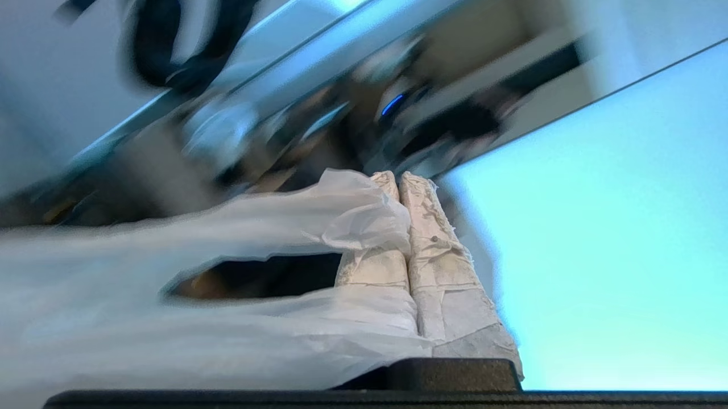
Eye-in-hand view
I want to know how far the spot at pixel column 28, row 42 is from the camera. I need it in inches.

31.1

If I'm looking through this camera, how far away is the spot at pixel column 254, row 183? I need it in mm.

1171

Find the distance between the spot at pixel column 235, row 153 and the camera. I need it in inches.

44.0

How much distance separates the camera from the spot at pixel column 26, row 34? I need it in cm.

78.4

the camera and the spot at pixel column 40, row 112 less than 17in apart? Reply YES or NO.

NO

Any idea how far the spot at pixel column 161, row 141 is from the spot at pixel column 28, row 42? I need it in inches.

12.9

